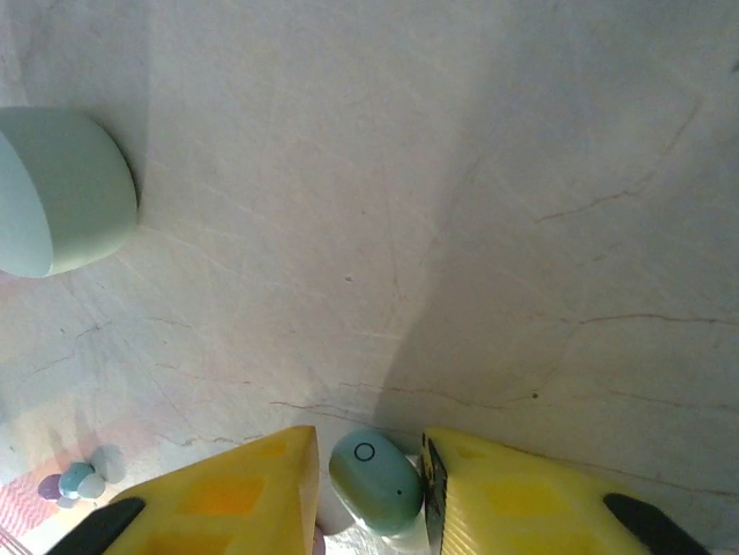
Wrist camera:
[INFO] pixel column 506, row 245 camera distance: 6.7 centimetres.
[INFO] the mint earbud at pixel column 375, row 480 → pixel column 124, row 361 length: 11.8 centimetres.
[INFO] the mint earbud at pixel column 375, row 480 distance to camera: 8.5 centimetres.
